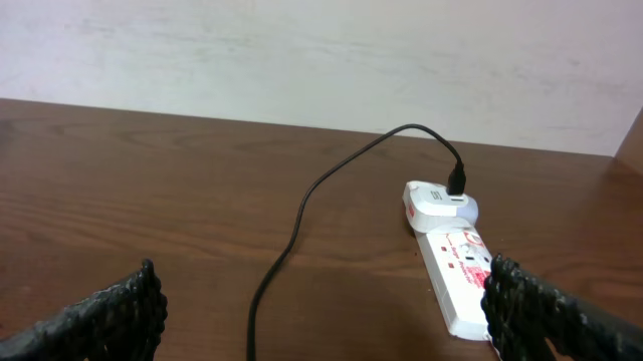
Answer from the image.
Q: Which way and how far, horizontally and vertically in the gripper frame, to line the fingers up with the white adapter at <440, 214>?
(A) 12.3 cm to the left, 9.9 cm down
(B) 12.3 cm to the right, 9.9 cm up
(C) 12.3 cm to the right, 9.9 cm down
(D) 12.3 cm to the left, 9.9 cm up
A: (C)
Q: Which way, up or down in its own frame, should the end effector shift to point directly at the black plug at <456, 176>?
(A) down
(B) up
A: (A)
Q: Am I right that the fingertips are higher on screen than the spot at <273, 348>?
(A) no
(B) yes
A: (B)
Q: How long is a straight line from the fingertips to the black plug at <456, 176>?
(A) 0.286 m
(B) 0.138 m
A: (A)
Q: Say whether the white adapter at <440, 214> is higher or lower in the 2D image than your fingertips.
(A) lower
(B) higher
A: (B)
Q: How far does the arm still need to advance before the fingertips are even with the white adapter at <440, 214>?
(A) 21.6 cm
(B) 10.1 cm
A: (A)
